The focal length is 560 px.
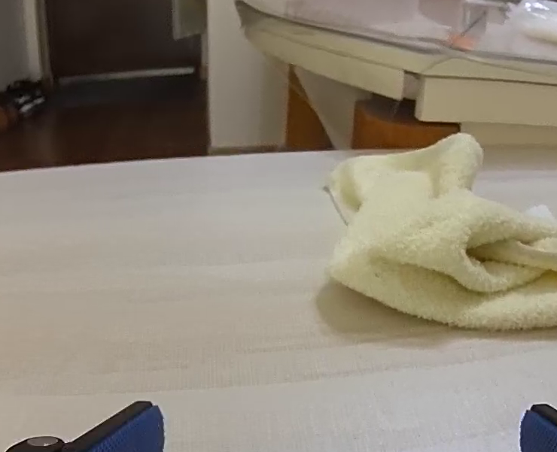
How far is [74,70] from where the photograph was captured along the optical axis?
3276 mm

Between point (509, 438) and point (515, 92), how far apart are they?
0.356 meters

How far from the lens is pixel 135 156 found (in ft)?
7.205

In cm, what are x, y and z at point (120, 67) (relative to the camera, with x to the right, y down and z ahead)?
(-98.2, -97.8, 328.0)

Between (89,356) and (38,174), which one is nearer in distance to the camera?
(89,356)

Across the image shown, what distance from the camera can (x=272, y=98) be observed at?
1.978 meters

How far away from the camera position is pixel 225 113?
201.9cm

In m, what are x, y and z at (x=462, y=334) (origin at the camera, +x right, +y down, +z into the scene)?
(0.088, 0.052, 0.258)

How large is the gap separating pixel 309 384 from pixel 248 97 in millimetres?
1836

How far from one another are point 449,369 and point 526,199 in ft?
0.710

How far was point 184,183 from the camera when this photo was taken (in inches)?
16.84

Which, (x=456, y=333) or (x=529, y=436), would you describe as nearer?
(x=529, y=436)

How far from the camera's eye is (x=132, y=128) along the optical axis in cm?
252.9

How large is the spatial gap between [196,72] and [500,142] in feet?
9.660

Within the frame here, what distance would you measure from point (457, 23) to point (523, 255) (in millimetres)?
413

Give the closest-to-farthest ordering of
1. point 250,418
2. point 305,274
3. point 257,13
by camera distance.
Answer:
point 250,418, point 305,274, point 257,13

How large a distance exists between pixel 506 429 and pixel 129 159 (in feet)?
7.016

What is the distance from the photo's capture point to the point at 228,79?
1.956 m

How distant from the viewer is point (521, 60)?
17.60 inches

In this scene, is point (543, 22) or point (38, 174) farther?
point (543, 22)

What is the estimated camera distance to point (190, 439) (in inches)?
8.09

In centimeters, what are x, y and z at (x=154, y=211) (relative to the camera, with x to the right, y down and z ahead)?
(-8.6, -1.1, 38.4)

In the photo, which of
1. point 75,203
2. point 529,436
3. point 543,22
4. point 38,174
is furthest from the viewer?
point 543,22
